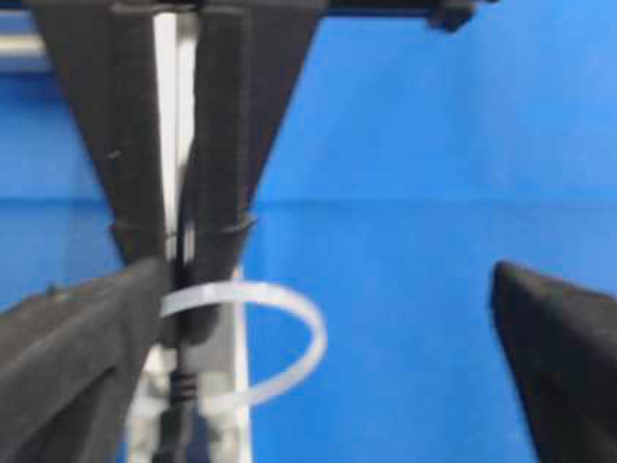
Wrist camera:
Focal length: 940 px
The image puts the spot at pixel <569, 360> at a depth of 11 centimetres.
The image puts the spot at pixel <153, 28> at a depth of 17 centimetres.
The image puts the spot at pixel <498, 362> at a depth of 27 centimetres.
